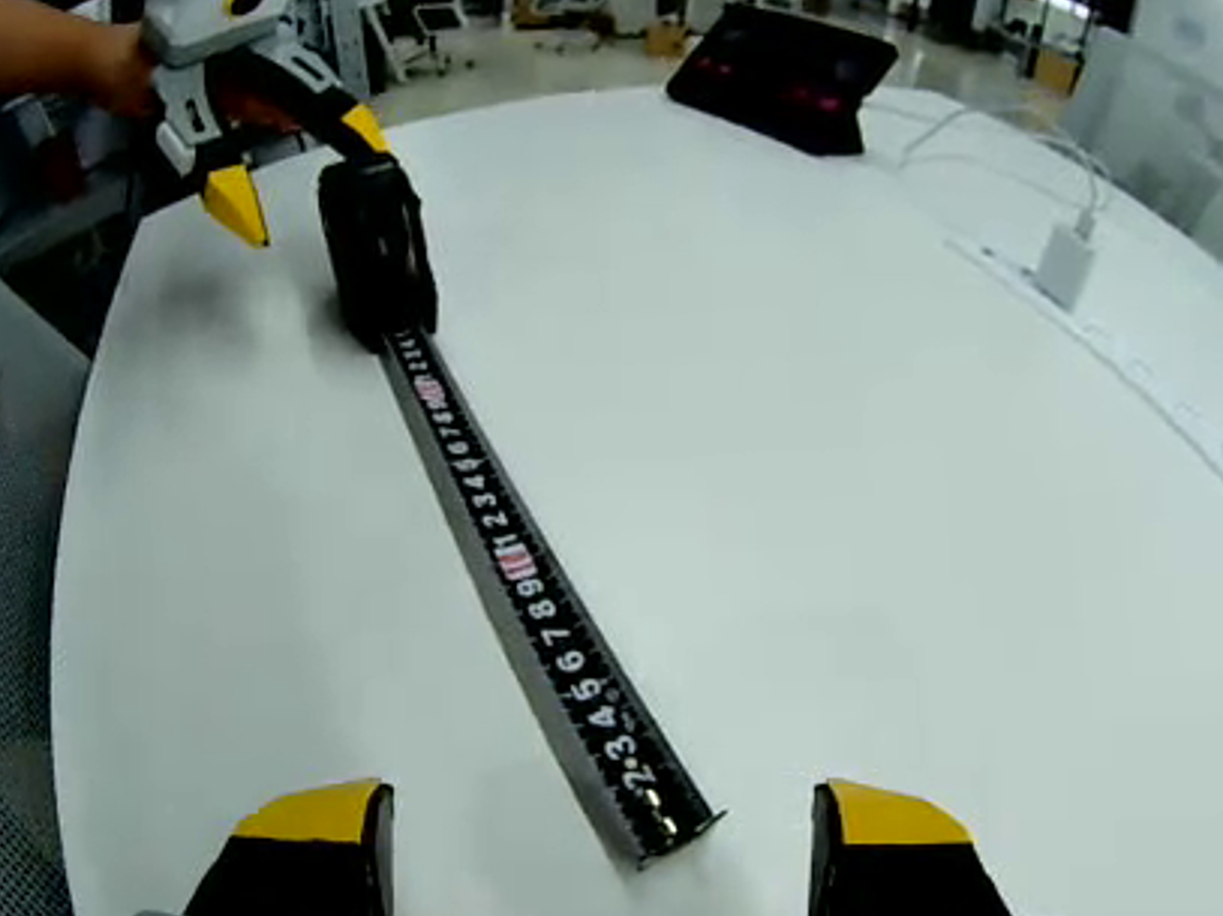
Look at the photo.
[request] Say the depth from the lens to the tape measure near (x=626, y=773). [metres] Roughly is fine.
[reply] 0.15 metres from the camera.
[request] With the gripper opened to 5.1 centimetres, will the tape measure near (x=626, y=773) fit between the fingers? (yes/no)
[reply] Yes
